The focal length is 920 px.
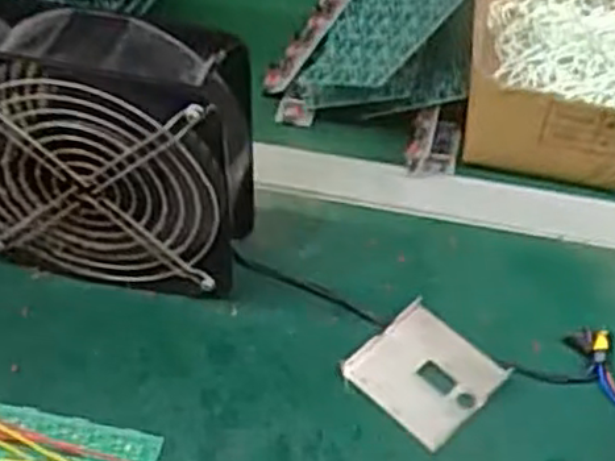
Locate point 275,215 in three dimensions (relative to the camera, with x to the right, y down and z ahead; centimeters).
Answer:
(-2.0, -1.0, 57.7)

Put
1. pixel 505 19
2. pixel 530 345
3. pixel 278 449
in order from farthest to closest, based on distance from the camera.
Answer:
pixel 505 19 → pixel 530 345 → pixel 278 449

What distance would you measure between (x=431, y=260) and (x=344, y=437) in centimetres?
13.3

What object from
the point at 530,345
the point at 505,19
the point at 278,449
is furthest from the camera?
the point at 505,19

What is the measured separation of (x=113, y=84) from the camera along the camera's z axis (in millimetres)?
430

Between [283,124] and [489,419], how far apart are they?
0.895ft

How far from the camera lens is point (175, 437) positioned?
1.547 ft

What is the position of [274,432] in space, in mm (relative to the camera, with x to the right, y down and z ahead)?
(-17, 103, 472)

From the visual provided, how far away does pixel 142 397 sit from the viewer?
0.490m

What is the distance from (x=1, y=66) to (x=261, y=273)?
0.187 m

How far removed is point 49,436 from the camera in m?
0.436

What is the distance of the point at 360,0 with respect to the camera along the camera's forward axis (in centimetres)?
72.5

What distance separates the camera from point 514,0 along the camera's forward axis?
74.0cm

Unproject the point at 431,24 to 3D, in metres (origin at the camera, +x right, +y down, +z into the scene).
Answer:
(0.084, -0.140, 0.619)

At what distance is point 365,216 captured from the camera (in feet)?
1.910

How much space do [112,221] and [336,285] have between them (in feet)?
0.438

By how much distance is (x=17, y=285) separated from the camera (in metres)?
0.542

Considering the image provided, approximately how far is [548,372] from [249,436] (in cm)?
16.7

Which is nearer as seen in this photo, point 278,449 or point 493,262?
point 278,449

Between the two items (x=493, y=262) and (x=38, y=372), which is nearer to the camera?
(x=38, y=372)

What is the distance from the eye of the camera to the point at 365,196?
0.593 m

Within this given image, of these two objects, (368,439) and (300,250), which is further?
(300,250)

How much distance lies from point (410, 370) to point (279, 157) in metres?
0.189
